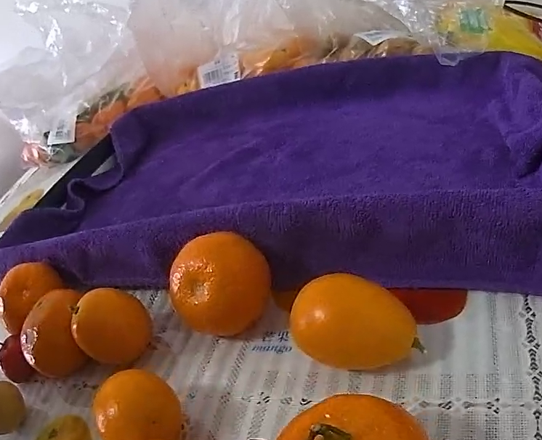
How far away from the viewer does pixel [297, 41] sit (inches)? It's about 16.0 inches away.
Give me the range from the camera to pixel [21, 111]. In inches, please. It's 17.7 inches away.
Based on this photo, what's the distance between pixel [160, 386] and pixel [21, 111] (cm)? Roughly 43.8 centimetres in a straight line.
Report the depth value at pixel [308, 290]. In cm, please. It's roughly 14.7 centimetres from the lens.
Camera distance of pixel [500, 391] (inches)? Looks like 4.7 inches.
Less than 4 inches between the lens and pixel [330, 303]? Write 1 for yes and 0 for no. 0
